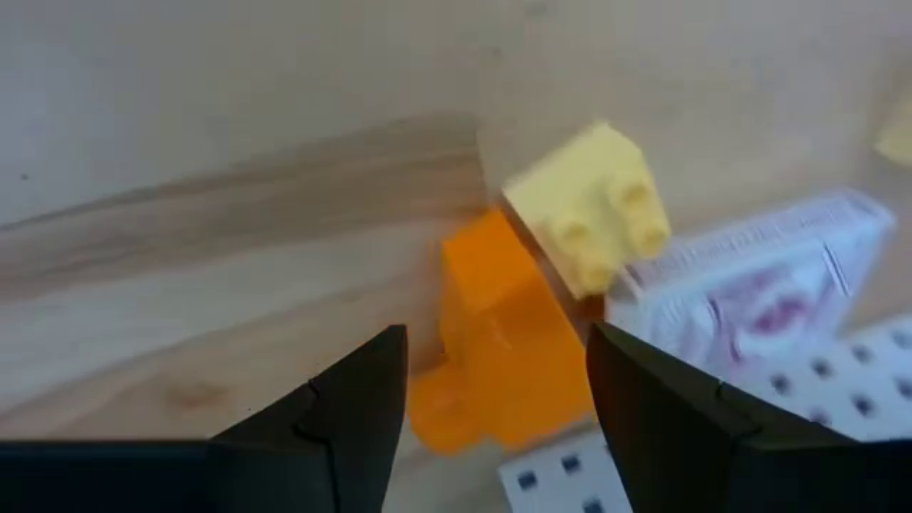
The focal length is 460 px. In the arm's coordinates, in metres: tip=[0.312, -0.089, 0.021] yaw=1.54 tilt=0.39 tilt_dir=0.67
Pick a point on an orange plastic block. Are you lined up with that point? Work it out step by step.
Orange plastic block: pixel (505, 392)
Going straight down, the gripper lands at: (499, 334)
Offset right in the picture ≈ 0.002 m
Offset up in the picture ≈ -0.020 m
Picture right, in the arm's axes = (cos(yaw), sin(yaw)) = (cos(1.54), sin(1.54)) = (0.031, 1.000)
Picture up, in the arm's axes = (-sin(yaw), cos(yaw)) = (-1.000, 0.031)
Move = offset right · picture right + offset up · picture up = 0.002 · (0.031, 1.000) + (-0.020) · (-1.000, 0.031) = (0.020, 0.001) m
New position = tip + move = (0.312, -0.089) + (0.020, 0.001) = (0.332, -0.088) m
Length of the move = √(0.020² + 0.001²) = 0.02002 m
Lined up (within 0.02 m)? 0.02002 ≥ 0.02, so no
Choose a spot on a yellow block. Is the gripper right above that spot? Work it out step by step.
Yellow block: pixel (584, 200)
Going straight down, the gripper lands at: (499, 334)
Offset right in the picture ≈ 0.023 m
Offset up in the picture ≈ 0.028 m
Picture right, in the arm's axes = (cos(yaw), sin(yaw)) = (cos(1.54), sin(1.54)) = (0.031, 1.000)
Picture up, in the arm's axes = (-sin(yaw), cos(yaw)) = (-1.000, 0.031)
Move = offset right · picture right + offset up · picture up = 0.023 · (0.031, 1.000) + 0.028 · (-1.000, 0.031) = (-0.027, 0.024) m
New position = tip + move = (0.312, -0.089) + (-0.027, 0.024) = (0.285, -0.065) m
Length of the move = √((-0.027)² + 0.024²) = 0.036 m
Lined up (within 0.02 m)? 0.036 ≥ 0.02, so no
